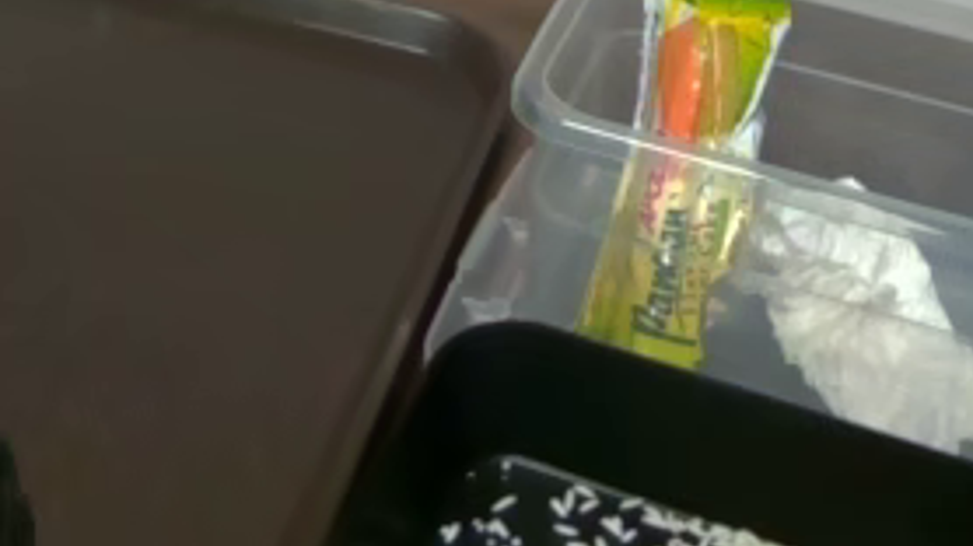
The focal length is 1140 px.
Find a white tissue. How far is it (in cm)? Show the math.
Position in the image: (866, 330)
Edges: (795, 364), (933, 281)
Size in pixels = √((933 - 795)² + (364 - 281)²) = 161 px
True size ≈ 4.6 cm
Depth = focal length · true size / size in pixels = 1140 · 4.6 / 161 = 32.6 cm
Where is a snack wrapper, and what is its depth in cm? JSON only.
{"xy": [719, 22], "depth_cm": 35.0}
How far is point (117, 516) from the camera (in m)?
0.275
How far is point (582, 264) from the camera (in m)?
0.330
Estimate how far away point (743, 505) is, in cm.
29.3
